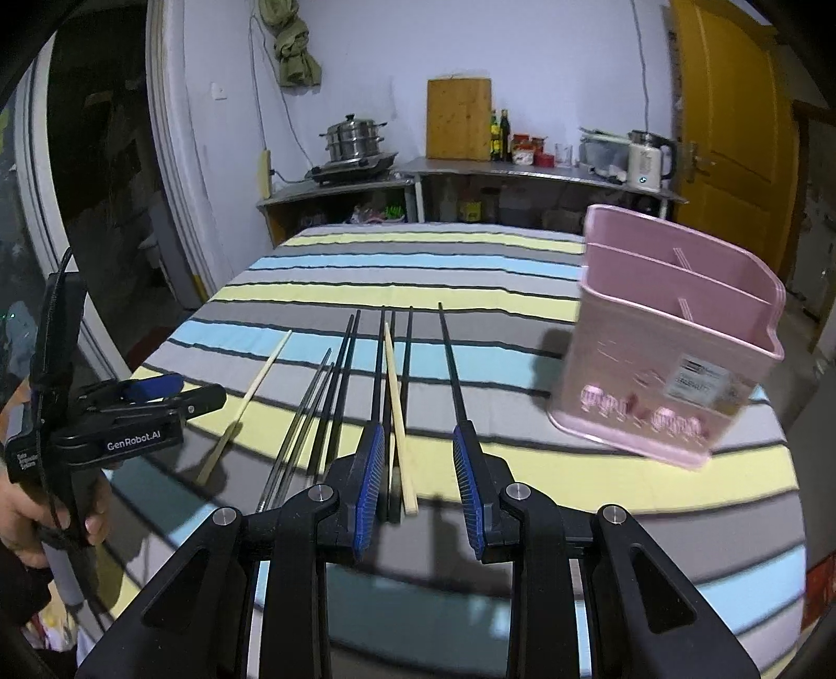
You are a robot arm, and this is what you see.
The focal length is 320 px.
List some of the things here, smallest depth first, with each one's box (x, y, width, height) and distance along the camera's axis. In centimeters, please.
wooden chopstick: [385, 323, 33, 193]; 17.4 cm
wooden chopstick: [195, 330, 98, 156]; 19.8 cm
white electric kettle: [627, 130, 50, 61]; 83.1 cm
clear plastic container: [579, 132, 51, 41]; 103.2 cm
wooden cutting board: [426, 78, 66, 83]; 119.4 cm
dark glass bottle: [500, 109, 12, 53]; 120.0 cm

